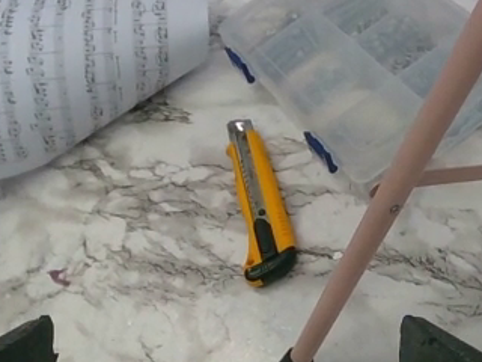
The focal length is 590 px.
1. Is the white sheet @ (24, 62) leftward or rightward of the gripper?
left
2. How far is the box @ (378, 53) beyond where the jaws currently end, along the gripper axis (centimetres)? A rough figure will do. Say it as you would aloud.
twenty-nine centimetres
3. How close are the fingertips to the knife, distance-wise (centimetres)? A rough figure will do. Say it as you would aloud.
twenty-nine centimetres
4. How far should I advance the hand so its fingertips are level with the white sheet (centimetres)? A rough figure will do. Say it as you would aloud.
thirty-five centimetres
5. Determine the left-right offset of the box from the fingertips. Report lengths in centimetres. A rough figure will do. Say it as you would aloud.
ten centimetres right
